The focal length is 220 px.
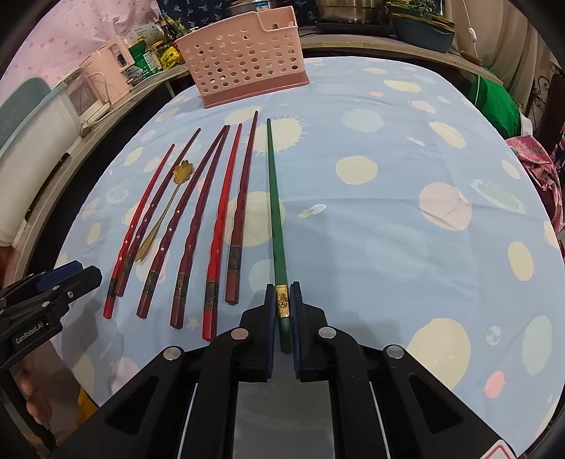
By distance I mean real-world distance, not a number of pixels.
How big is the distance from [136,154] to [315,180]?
0.320 metres

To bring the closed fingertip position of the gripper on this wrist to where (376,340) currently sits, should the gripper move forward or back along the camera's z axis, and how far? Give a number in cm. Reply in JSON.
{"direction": "back", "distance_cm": 2.6}

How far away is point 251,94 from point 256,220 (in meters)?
0.259

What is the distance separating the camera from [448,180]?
5.62 inches

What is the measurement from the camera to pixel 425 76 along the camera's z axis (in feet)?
0.921

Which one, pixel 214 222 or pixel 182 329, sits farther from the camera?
pixel 214 222

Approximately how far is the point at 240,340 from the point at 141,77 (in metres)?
0.985

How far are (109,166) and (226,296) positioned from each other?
0.393 metres

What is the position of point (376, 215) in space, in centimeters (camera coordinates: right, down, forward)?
(6.4, -1.5, 14.2)

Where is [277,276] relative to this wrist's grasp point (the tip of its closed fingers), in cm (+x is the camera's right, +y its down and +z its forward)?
(-0.5, -1.2, 0.3)

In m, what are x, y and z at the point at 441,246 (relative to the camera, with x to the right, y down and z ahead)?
(0.105, 0.006, 0.119)

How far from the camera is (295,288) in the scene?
114mm

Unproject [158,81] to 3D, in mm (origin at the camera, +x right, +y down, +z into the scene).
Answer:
(-358, -446, 427)

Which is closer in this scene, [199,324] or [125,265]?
[199,324]

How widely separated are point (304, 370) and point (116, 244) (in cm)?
23.1

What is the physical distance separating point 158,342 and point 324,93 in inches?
13.30

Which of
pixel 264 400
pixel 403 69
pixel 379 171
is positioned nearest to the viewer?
pixel 264 400

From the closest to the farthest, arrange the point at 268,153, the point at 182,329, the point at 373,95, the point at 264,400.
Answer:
the point at 264,400, the point at 182,329, the point at 268,153, the point at 373,95

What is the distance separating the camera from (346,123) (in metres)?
0.204

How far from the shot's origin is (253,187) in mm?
181

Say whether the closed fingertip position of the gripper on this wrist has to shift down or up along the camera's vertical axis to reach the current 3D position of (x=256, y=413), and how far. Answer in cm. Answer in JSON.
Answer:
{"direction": "down", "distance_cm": 6.3}

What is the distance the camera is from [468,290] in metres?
0.100

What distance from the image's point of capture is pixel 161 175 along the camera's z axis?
9.02 inches

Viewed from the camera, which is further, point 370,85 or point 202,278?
point 370,85

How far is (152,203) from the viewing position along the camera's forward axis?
0.201 metres

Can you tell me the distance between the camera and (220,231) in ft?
0.527

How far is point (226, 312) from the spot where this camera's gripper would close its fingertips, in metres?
0.039
